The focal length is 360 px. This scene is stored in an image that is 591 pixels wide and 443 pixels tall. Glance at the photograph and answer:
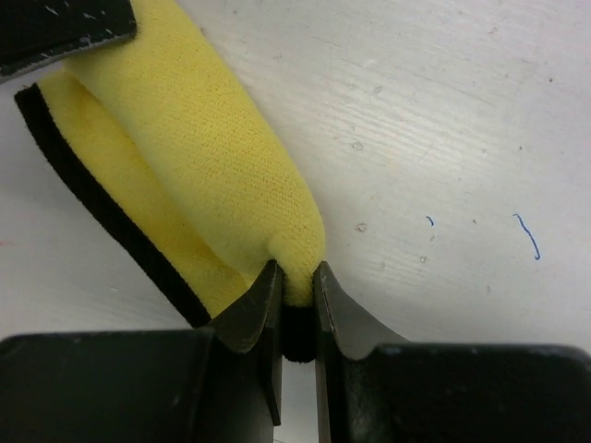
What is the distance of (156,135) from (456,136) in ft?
0.404

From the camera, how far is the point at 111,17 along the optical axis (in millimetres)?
115

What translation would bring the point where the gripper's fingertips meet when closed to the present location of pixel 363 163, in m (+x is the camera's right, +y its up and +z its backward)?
(0.028, 0.046, -0.009)

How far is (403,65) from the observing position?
152 mm

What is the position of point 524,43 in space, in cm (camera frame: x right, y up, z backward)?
(9.2, 7.7, -15.0)

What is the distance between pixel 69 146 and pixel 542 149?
20.4cm

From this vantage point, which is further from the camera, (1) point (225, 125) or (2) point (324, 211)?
(2) point (324, 211)

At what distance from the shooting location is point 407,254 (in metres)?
0.164

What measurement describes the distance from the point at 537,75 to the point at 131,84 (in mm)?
164

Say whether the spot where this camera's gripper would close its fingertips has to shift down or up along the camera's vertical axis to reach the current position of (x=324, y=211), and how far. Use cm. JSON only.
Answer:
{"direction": "up", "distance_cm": 2.5}

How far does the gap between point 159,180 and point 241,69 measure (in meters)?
0.059

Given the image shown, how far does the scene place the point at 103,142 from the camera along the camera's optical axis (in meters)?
0.150

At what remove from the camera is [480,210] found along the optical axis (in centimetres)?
16.0

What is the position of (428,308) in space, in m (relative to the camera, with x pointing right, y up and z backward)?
(0.058, -0.038, -0.167)

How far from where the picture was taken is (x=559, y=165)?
0.513 ft

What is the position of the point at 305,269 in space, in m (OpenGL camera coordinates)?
(0.001, -0.016, -0.135)

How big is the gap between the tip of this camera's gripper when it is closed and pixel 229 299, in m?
0.033

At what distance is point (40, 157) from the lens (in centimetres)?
16.2

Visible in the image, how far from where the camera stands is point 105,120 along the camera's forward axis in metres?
0.149

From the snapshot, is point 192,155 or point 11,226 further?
point 11,226

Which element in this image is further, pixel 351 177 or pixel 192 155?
pixel 351 177

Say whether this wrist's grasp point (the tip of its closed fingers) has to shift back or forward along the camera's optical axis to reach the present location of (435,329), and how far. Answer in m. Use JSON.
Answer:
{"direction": "forward", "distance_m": 0.019}

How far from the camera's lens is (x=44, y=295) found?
0.172 metres

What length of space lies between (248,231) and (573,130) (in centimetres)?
14.4

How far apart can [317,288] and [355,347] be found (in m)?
0.052
